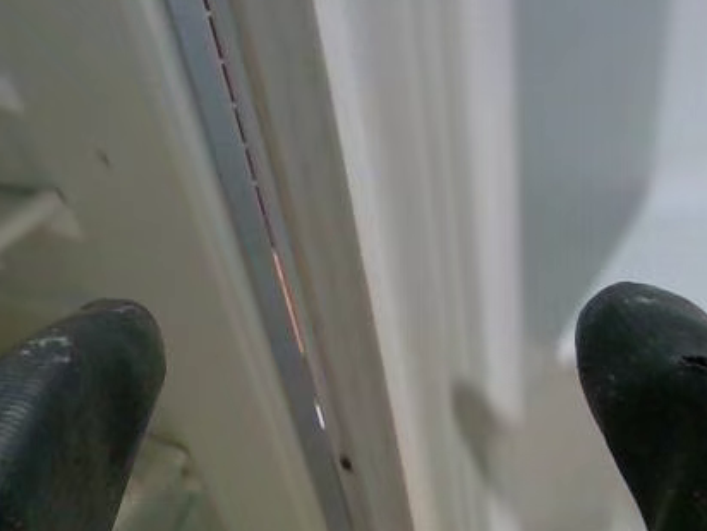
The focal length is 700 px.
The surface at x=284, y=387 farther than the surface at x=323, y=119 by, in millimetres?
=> approx. 96 mm
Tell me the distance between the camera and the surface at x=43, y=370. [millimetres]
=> approx. 69 mm
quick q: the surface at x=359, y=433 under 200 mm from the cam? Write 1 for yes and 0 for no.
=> 0
